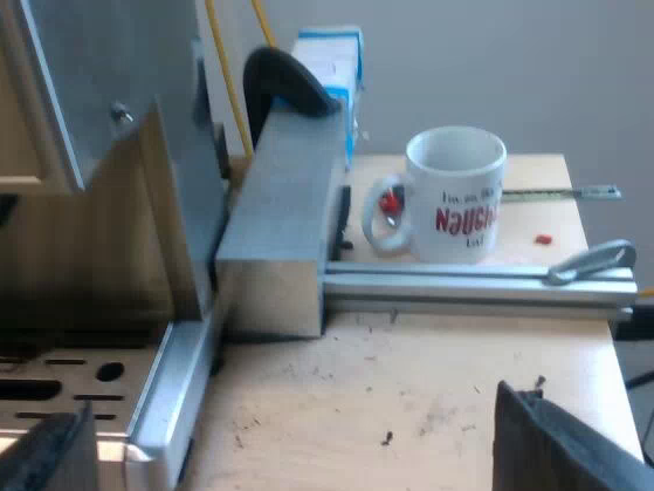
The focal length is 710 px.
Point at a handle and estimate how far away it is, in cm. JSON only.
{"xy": [390, 245], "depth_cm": 63.3}
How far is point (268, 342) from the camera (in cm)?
57.2
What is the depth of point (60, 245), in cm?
49.8
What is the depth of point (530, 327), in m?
0.560
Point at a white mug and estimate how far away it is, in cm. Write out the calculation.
Pixel: (452, 182)
Edge pixels: (374, 185), (498, 200)
Span in the image = √((498 − 374)² + (200 − 185)²) = 125 px
Physical span ≈ 10.4 cm
Distance from the camera = focal length × physical span ÷ span in the image = 710 × 10.4 ÷ 125 = 59.1 cm
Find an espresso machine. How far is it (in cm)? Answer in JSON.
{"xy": [64, 190], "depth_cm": 32.6}
